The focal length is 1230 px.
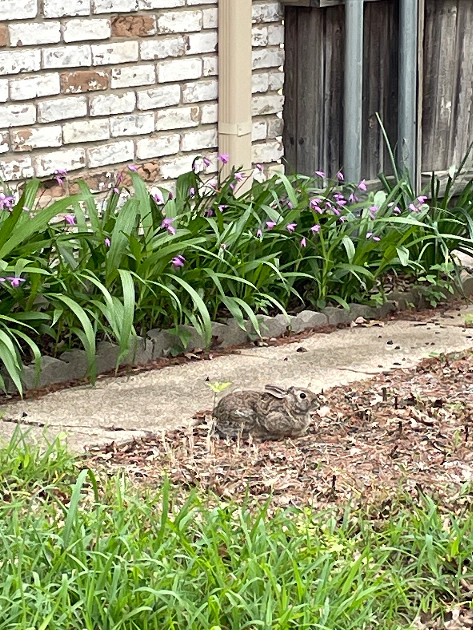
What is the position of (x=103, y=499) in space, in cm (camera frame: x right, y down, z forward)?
(-40, 55, 367)

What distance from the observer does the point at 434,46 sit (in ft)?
24.9

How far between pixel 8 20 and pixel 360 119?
2.16 m

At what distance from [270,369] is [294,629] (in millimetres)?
2423

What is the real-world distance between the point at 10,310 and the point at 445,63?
3745 millimetres

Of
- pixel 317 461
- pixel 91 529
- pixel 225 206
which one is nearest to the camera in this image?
pixel 91 529

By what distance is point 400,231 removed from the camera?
6.52 meters

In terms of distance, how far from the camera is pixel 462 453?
4.23m

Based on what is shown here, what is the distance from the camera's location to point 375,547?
11.4 ft

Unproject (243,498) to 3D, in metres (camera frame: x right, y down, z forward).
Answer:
(0.02, 0.56, 3.75)

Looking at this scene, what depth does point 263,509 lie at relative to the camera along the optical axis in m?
3.41

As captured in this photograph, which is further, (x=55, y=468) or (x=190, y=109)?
(x=190, y=109)

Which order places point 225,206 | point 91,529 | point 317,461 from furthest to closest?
point 225,206, point 317,461, point 91,529

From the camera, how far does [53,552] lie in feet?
10.5

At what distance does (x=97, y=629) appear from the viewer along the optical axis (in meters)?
2.96

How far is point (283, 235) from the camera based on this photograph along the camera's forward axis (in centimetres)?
613

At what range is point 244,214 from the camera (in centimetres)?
599

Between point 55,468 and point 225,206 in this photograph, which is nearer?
point 55,468

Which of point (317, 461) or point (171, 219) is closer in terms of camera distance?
point (317, 461)

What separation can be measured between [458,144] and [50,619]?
569 cm

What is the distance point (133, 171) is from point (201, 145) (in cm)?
111

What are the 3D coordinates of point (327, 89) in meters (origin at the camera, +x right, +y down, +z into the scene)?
(0.53, -1.32, 7.20)

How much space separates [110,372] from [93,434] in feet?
2.89
